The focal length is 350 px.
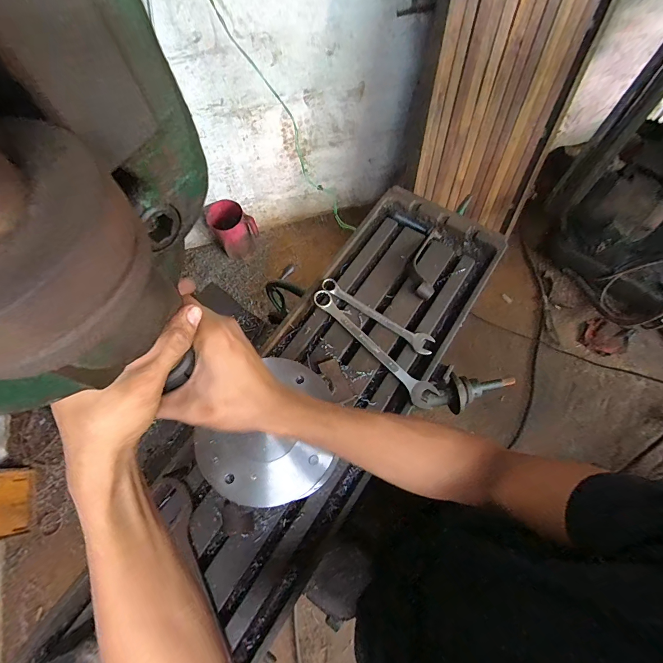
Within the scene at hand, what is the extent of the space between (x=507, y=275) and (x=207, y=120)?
141.0 centimetres

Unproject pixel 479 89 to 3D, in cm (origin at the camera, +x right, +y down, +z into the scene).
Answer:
(47.2, -77.1, 112.7)

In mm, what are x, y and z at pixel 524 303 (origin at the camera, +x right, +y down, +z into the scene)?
(887, -130, 1630)

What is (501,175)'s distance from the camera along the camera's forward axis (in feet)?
4.39

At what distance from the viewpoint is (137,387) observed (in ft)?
0.71

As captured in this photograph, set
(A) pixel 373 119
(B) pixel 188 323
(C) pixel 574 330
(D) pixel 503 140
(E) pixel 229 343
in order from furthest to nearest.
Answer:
(C) pixel 574 330 > (A) pixel 373 119 > (D) pixel 503 140 > (E) pixel 229 343 > (B) pixel 188 323

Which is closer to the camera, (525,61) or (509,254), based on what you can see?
(525,61)

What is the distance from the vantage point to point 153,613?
9.56 inches

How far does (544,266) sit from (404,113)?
0.96m

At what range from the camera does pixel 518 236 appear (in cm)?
170.4

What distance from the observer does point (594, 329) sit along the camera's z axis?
1.59 m

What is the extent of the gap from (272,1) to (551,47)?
83.7cm

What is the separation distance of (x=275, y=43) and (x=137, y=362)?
131.1 centimetres

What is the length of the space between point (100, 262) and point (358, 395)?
0.53 meters

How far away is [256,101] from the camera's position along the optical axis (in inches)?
49.61

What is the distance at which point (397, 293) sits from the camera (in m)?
0.64

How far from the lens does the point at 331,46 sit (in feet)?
3.85

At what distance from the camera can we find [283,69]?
47.16 inches

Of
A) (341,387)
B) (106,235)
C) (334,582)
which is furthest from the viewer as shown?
(334,582)

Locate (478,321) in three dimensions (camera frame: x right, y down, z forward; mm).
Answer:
(605, -40, 1460)

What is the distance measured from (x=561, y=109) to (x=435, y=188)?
44.8 cm

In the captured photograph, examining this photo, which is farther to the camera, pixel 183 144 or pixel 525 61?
pixel 525 61
